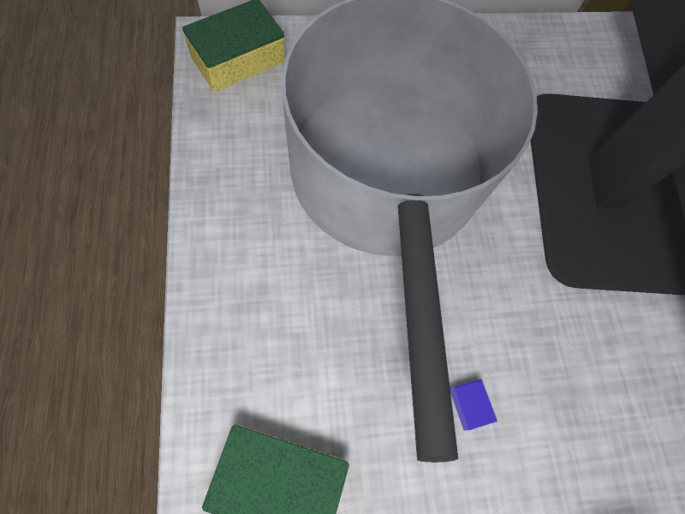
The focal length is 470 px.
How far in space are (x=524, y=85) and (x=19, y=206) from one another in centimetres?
135.5

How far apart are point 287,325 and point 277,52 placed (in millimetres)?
285

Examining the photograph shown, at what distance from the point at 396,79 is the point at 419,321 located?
0.305 m

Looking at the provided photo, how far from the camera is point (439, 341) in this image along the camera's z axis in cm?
27.2

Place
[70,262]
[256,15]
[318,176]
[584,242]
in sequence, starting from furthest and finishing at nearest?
[70,262] → [256,15] → [584,242] → [318,176]

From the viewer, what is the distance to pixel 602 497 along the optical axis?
37.2cm

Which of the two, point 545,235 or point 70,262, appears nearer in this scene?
point 545,235

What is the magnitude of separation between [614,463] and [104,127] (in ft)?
4.804

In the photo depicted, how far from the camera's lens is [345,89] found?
1.594 ft

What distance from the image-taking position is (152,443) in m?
1.080

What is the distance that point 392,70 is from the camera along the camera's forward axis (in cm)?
47.5

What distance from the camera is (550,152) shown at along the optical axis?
477 millimetres

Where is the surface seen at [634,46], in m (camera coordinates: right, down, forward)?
(0.347, -0.250, 0.554)

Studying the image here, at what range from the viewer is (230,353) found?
391 mm

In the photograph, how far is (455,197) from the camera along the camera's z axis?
330 millimetres

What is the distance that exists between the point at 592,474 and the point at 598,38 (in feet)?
1.580

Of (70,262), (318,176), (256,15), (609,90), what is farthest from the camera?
(70,262)

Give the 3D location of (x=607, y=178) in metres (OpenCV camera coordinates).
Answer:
(0.252, -0.074, 0.443)

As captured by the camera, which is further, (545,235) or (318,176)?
(545,235)

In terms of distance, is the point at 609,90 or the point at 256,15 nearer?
the point at 256,15

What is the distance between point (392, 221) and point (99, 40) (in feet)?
5.053

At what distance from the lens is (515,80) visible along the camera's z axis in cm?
39.0

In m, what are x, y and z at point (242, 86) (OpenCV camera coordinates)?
(-0.105, -0.180, 0.491)
